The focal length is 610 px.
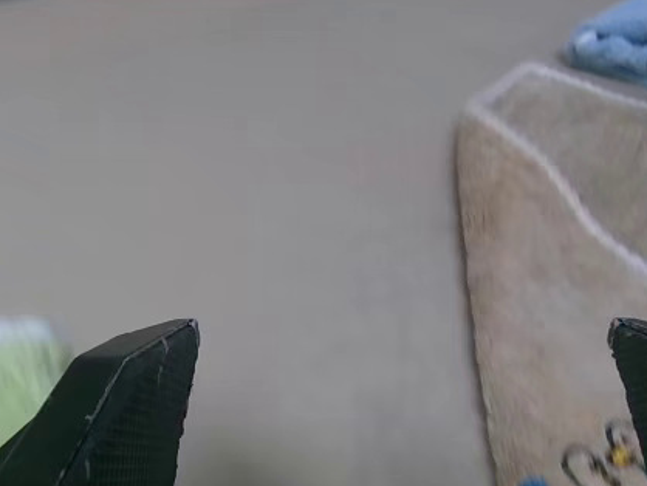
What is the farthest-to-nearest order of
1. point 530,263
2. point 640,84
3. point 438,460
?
1. point 640,84
2. point 530,263
3. point 438,460

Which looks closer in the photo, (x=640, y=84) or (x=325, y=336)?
(x=325, y=336)

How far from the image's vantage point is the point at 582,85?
489 mm

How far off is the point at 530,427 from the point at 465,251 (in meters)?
0.11

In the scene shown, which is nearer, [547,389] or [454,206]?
[547,389]

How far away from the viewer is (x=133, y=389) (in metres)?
0.08

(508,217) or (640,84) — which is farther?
(640,84)

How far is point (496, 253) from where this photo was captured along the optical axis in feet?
0.93

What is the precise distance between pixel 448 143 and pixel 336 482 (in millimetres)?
258

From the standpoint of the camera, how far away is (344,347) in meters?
0.24

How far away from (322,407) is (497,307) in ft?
0.29

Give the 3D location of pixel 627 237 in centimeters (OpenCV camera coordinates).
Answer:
(15.3, -0.3, 30.4)

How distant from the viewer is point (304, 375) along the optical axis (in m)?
0.23

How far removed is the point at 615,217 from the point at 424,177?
10.5 cm

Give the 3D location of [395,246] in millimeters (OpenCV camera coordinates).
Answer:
(35, 2, 297)

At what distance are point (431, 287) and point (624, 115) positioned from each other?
0.27 meters

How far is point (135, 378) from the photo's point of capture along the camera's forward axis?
7.7 centimetres

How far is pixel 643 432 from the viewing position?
9.2 cm

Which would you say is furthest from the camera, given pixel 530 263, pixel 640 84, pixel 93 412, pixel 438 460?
pixel 640 84

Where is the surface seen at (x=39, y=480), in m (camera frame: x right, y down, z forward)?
(-0.028, 0.023, 0.060)

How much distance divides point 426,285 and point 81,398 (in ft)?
0.70

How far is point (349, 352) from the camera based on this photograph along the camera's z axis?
0.24m

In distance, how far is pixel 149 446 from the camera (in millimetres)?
79
